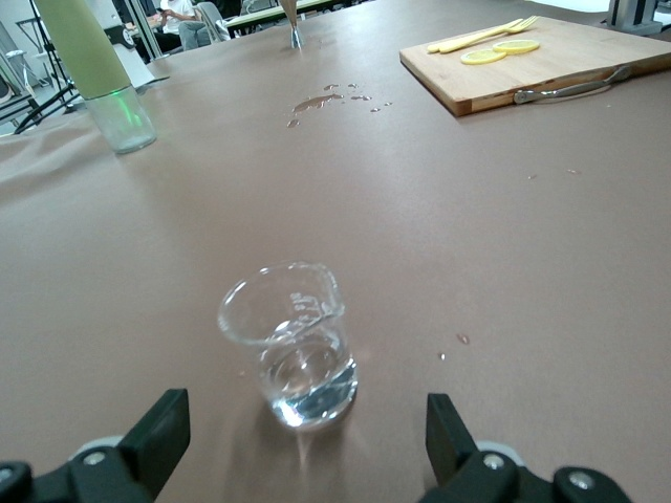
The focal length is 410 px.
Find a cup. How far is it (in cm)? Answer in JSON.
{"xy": [283, 313], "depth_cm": 24.0}
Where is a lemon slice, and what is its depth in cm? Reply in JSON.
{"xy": [511, 46], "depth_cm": 52.6}
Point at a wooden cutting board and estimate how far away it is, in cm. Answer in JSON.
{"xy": [577, 52], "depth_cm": 46.7}
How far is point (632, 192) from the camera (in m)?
0.26
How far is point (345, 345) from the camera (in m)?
0.20
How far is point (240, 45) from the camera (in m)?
1.37
